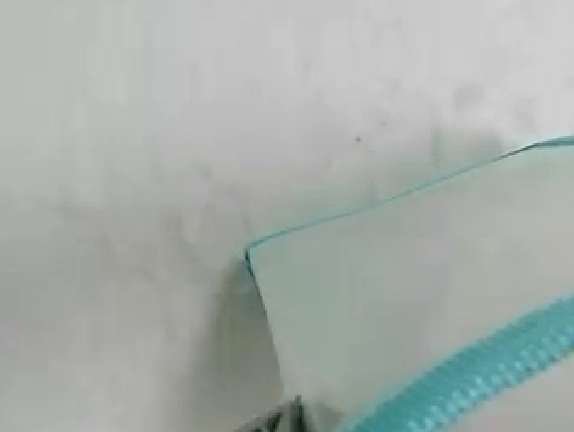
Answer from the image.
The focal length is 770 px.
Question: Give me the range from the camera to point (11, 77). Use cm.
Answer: about 34.2 centimetres

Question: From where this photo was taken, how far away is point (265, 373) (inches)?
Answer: about 11.7 inches

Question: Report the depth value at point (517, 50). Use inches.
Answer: about 12.3 inches

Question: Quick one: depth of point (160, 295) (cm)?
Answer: about 31.0 centimetres

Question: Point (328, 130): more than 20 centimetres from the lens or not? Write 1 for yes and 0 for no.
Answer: 1

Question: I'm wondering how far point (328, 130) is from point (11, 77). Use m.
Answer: about 0.138 metres

